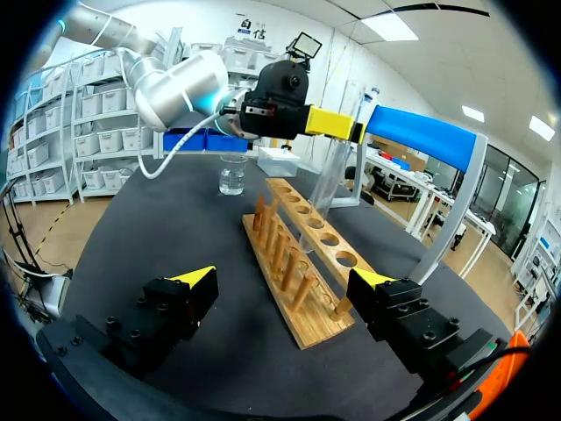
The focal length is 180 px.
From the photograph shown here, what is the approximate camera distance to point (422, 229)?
7.421 ft

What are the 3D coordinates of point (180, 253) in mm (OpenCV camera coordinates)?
(-151, 70, 232)

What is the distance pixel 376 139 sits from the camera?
9.695 feet

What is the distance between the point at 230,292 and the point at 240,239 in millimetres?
106

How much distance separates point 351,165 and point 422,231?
5.432 feet

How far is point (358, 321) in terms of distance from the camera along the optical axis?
0.593ft

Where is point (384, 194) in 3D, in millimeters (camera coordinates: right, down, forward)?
(1855, -195, 3072)

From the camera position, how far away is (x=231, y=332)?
0.493ft

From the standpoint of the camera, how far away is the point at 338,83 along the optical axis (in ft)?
7.67

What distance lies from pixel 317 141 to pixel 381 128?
100.86 inches

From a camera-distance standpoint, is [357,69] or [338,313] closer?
[338,313]

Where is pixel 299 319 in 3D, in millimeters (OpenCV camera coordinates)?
(16, 120, 166)

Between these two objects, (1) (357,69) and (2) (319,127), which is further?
(1) (357,69)

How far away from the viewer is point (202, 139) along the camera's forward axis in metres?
1.51

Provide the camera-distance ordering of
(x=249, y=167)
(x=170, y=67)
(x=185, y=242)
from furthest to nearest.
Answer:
(x=170, y=67), (x=249, y=167), (x=185, y=242)

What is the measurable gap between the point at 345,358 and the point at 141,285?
0.825 feet

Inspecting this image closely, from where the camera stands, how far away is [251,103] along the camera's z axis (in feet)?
0.60

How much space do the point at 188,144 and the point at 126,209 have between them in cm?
144.7

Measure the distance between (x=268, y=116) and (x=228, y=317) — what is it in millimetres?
230

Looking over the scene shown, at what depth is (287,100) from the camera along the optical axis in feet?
0.73

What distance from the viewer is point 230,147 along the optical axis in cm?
166.0

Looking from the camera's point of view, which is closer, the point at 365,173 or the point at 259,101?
the point at 259,101

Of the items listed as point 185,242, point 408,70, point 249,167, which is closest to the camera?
point 185,242
